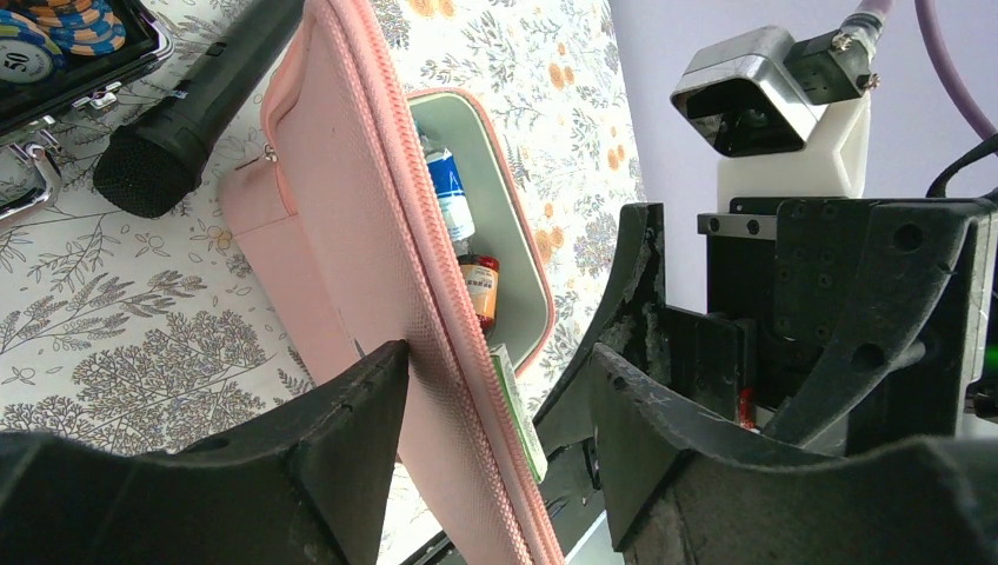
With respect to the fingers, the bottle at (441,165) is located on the left.
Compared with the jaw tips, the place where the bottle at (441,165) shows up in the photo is higher.
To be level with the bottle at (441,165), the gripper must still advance 12.2 in.
